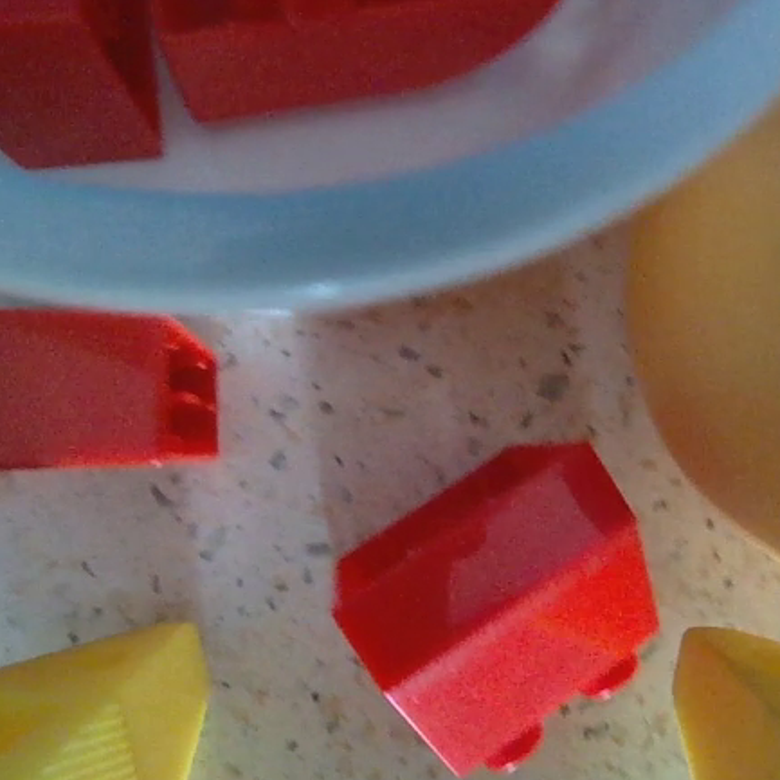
If a gripper meant to grasp the rightmost of the small red sloped brick seen at (492, 598) or the longer red brick seen at (26, 388) in the image slipped onto the other one, which did it end up grasping?
Answer:
the longer red brick
Would it be wrong to deny that the longer red brick seen at (26, 388) is to the right of the small red sloped brick seen at (492, 598), from the camera's perspective?
Answer:
no
